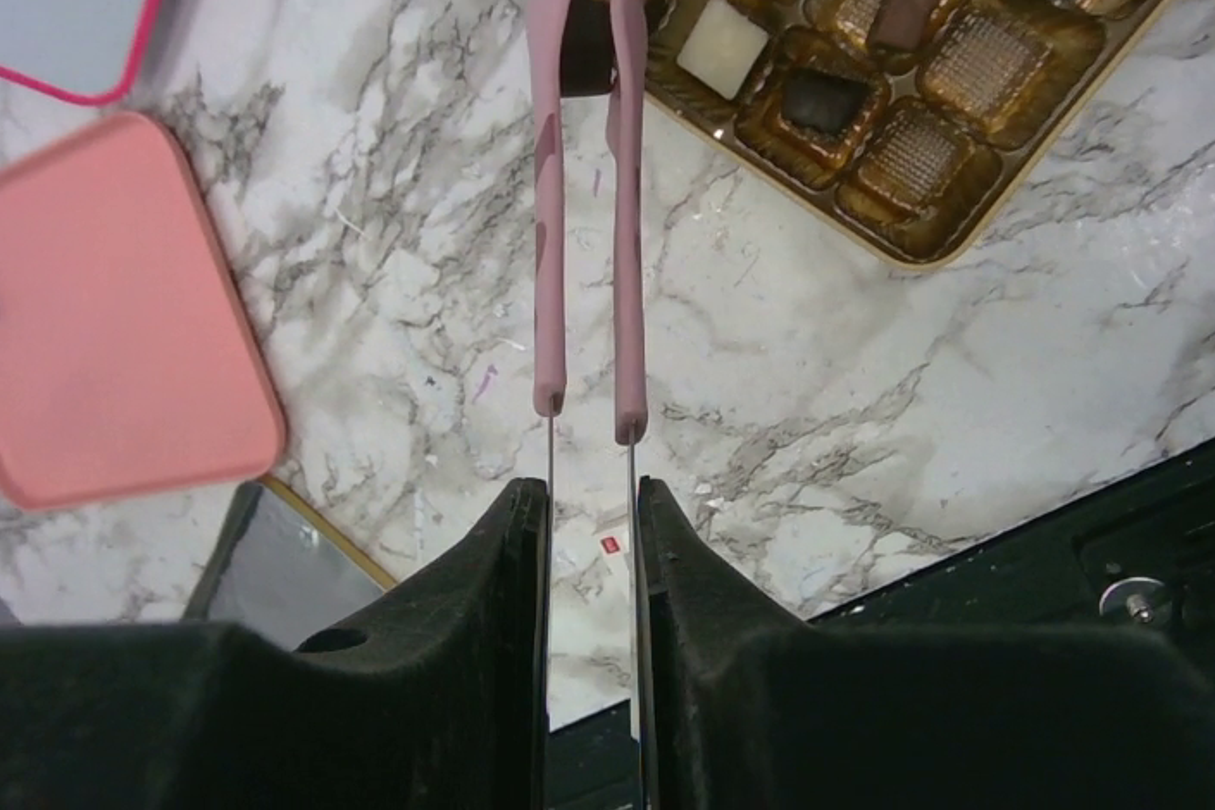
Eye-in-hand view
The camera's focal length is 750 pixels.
- What's the length of the vector from the pink tray at (x=112, y=388) to the dark chocolate at (x=822, y=100) in m? Just the number.
= 0.485
- To pick up the dark chocolate at (x=822, y=100), how wide is it across in m? Just the number.
= 0.020
- Longest side of the dark chocolate at (x=822, y=100) — how long in m? Just the number.
= 0.029
- Which of the pink tray at (x=112, y=388) and the dark chocolate at (x=822, y=100) is at the greater distance from the camera?
= pink tray
